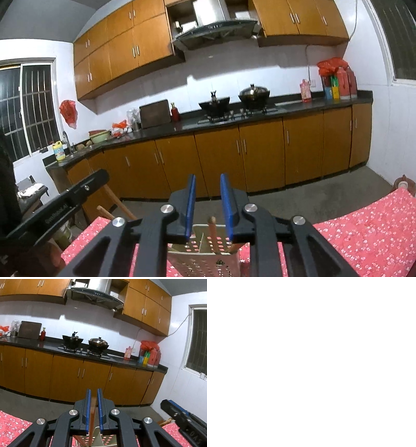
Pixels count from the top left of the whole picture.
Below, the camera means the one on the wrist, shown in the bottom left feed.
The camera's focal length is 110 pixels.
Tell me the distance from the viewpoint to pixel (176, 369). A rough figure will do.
5 ft.

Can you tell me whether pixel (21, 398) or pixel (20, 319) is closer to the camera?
Closer: pixel (21, 398)

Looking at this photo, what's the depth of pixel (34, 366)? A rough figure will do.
I'd say 4 ft.

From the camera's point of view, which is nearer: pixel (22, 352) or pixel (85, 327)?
Should be pixel (22, 352).

